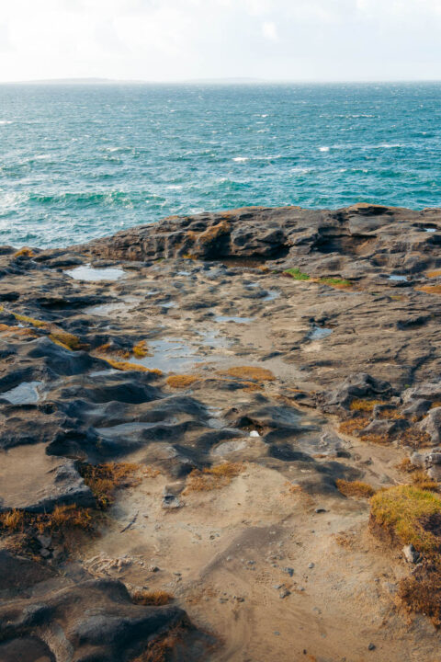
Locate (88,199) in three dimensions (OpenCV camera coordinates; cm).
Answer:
(-1713, -1713, 6706)

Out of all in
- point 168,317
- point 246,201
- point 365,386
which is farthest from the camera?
point 246,201

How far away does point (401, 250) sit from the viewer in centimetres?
3366

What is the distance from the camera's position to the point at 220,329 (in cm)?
2650

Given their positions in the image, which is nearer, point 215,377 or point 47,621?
point 47,621

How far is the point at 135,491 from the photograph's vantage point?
1232cm

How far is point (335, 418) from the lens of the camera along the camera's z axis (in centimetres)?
1784

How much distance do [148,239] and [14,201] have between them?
33.9 metres

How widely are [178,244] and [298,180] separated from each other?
38.9 m

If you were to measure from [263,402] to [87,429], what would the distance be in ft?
21.2

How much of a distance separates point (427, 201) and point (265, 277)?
124 feet

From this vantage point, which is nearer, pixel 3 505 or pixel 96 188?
pixel 3 505

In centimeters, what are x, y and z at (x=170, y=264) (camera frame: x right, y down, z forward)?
(-365, -486, 3762)

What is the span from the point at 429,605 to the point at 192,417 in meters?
8.80

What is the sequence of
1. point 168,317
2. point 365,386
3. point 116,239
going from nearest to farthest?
point 365,386 < point 168,317 < point 116,239

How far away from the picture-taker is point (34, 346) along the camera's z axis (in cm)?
1941

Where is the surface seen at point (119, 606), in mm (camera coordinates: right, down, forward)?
(-1628, 4453, 8352)

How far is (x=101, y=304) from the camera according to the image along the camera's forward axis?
30625 millimetres

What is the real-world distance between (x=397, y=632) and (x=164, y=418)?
29.5 feet

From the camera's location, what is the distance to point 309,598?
9430mm

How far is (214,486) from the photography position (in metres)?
12.6

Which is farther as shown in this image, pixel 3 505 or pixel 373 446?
pixel 373 446

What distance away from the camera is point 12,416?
14109 millimetres
